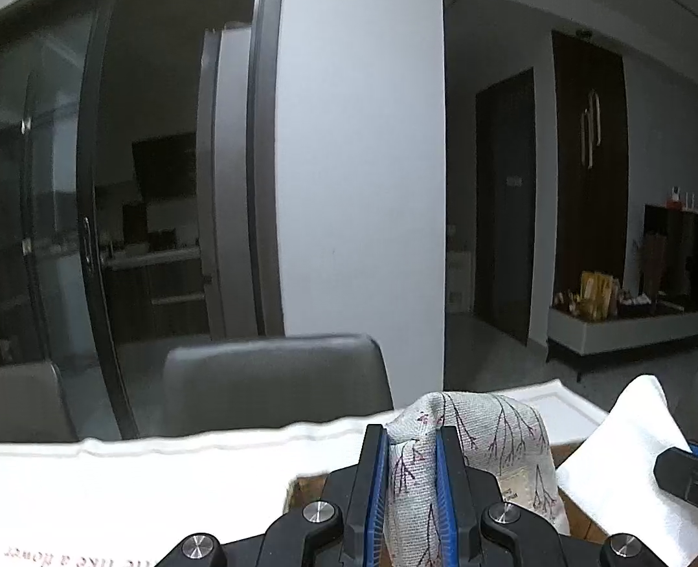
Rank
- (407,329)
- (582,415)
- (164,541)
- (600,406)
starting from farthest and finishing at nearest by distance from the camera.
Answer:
(600,406) > (407,329) > (582,415) > (164,541)

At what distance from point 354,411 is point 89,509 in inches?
16.28

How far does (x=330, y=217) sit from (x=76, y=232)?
983mm

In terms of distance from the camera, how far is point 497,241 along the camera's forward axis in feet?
10.307

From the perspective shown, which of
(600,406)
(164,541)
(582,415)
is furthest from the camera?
(600,406)

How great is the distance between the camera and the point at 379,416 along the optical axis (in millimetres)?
562

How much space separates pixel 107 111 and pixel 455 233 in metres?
3.424

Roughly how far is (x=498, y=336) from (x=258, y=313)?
218.3cm

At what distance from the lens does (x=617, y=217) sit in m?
2.288

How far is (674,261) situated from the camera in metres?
2.260

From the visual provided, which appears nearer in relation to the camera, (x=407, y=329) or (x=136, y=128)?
(x=407, y=329)

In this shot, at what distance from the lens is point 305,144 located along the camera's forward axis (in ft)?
4.129

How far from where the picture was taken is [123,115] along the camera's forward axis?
2878 millimetres

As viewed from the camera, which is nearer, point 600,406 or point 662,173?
point 600,406

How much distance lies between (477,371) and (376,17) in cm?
206.3

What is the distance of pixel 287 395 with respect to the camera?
22.82 inches

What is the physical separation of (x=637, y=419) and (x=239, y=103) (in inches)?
58.83

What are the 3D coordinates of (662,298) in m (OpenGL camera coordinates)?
(2.274, -0.036, -2.259)

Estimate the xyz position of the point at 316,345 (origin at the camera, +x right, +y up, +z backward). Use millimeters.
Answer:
(-50, -94, -606)

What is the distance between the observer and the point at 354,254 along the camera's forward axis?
4.426 ft

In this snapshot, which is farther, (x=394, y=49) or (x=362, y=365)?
(x=394, y=49)

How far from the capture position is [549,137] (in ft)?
7.432

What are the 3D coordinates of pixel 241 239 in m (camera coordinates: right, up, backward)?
(-0.391, 0.165, -1.402)
